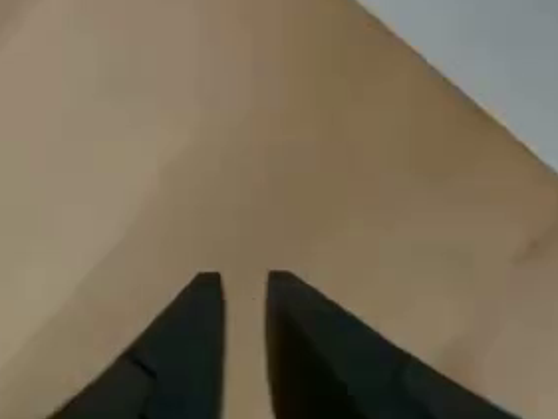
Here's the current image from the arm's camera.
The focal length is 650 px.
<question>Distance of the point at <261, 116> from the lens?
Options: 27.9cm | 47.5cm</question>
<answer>27.9cm</answer>
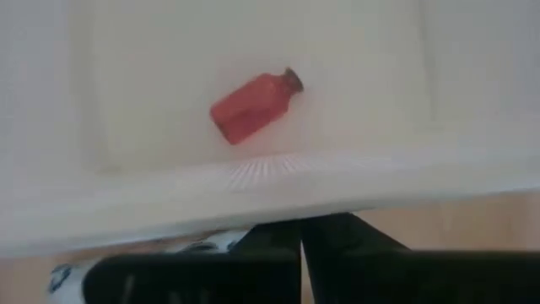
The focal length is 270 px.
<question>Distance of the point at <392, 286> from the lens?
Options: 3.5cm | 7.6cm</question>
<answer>3.5cm</answer>
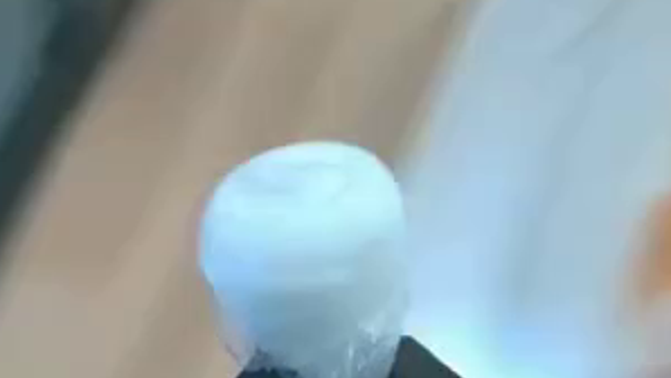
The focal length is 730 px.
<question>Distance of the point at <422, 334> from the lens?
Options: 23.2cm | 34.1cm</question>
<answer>34.1cm</answer>
